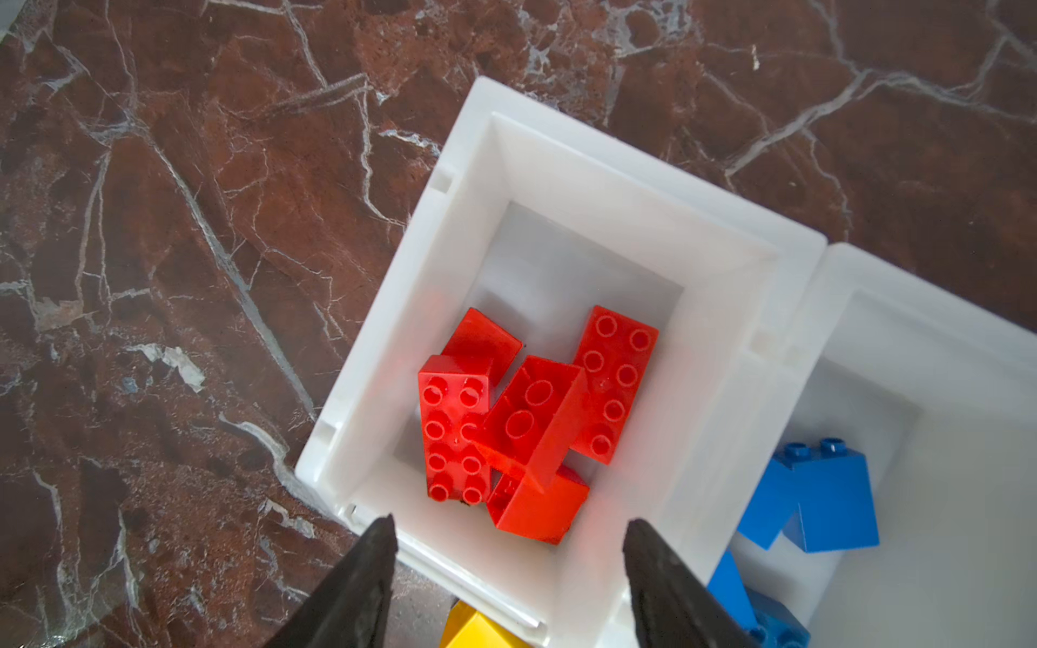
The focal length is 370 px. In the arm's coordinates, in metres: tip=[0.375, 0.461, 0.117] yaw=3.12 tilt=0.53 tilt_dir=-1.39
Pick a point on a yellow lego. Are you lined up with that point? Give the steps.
Yellow lego: at (470, 624)
Spot straight below the gripper: (516, 472)
Gap right in the picture ≈ -0.023 m
Gap up in the picture ≈ -0.073 m
Picture right, in the arm's axes = (cos(yaw), sin(yaw)) = (cos(3.12), sin(3.12)) = (-1.000, 0.022)
Picture up, in the arm's axes = (-sin(yaw), cos(yaw)) = (-0.022, -1.000)
Move = gap right * picture right + gap up * picture up = -0.023 * (-1.000, 0.022) + (-0.073) * (-0.022, -1.000) = (0.025, 0.072) m
New position = tip + move = (0.375, 0.461) + (0.025, 0.072) = (0.400, 0.533) m
Length of the move = sqrt(0.025^2 + 0.072^2) = 0.076 m
Lined up (within 0.02 m)? 0.076 >= 0.02, so no
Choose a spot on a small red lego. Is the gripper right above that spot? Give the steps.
Small red lego: at (613, 354)
Spot straight below the gripper: (516, 472)
Gap right in the picture ≈ 0.043 m
Gap up in the picture ≈ 0.041 m
Picture right, in the arm's axes = (cos(yaw), sin(yaw)) = (cos(3.12), sin(3.12)) = (-1.000, 0.022)
Picture up, in the arm's axes = (-sin(yaw), cos(yaw)) = (-0.022, -1.000)
Move = gap right * picture right + gap up * picture up = 0.043 * (-1.000, 0.022) + 0.041 * (-0.022, -1.000) = (-0.044, -0.040) m
New position = tip + move = (0.375, 0.461) + (-0.044, -0.040) = (0.331, 0.421) m
Length of the move = sqrt((-0.044)^2 + (-0.040)^2) = 0.059 m
Lined up (within 0.02 m)? 0.059 >= 0.02, so no
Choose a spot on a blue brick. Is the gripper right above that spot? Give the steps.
Blue brick: at (833, 522)
Spot straight below the gripper: (516, 472)
Gap right in the picture ≈ 0.139 m
Gap up in the picture ≈ -0.029 m
Picture right, in the arm's axes = (cos(yaw), sin(yaw)) = (cos(3.12), sin(3.12)) = (-1.000, 0.022)
Picture up, in the arm's axes = (-sin(yaw), cos(yaw)) = (-0.022, -1.000)
Move = gap right * picture right + gap up * picture up = 0.139 * (-1.000, 0.022) + (-0.029) * (-0.022, -1.000) = (-0.138, 0.032) m
New position = tip + move = (0.375, 0.461) + (-0.138, 0.032) = (0.237, 0.493) m
Length of the move = sqrt((-0.138)^2 + 0.032^2) = 0.142 m
Lined up (within 0.02 m)? 0.142 >= 0.02, so no
